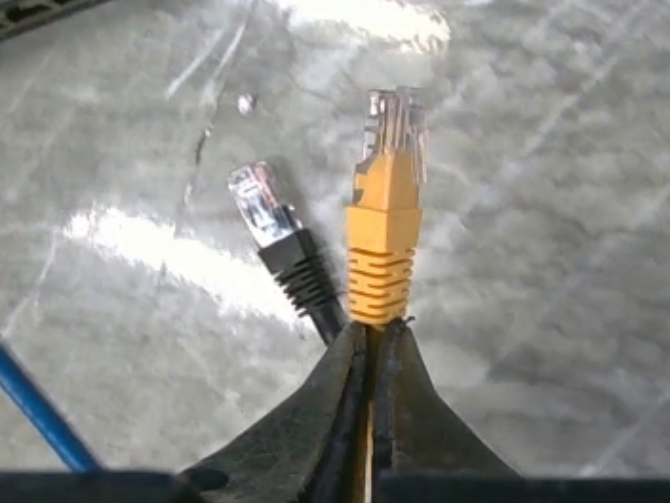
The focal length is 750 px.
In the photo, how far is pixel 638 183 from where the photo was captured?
0.190 metres

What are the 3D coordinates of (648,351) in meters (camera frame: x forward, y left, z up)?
(0.195, -0.084, -0.027)

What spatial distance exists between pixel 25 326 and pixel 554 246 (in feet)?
0.521

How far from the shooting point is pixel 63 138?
0.224 meters

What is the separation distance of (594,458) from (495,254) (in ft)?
0.207

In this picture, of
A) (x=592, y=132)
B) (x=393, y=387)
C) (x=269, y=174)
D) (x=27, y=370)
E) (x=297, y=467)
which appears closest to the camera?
(x=297, y=467)

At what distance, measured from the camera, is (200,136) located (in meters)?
0.215

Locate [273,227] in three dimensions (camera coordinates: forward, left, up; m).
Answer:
(0.209, 0.017, 0.007)

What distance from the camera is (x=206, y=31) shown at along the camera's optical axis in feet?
0.691

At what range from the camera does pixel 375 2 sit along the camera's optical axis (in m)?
0.199

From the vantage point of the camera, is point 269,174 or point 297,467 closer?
point 297,467

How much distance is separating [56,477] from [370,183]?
0.341ft

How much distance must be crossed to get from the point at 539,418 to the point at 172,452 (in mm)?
109

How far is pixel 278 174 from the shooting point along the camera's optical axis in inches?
8.31

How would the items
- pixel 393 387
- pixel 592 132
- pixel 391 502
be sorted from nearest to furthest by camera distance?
pixel 391 502
pixel 393 387
pixel 592 132

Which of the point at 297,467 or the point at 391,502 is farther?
the point at 297,467

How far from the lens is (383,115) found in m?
0.133

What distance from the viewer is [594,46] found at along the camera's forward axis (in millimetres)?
188

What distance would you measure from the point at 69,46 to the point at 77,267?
64 millimetres

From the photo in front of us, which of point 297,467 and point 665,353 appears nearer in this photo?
point 297,467

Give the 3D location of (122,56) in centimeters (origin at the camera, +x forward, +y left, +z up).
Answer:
(21.7, 5.9, 5.5)

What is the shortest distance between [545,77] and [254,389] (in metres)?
0.120

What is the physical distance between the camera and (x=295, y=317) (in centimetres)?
21.6
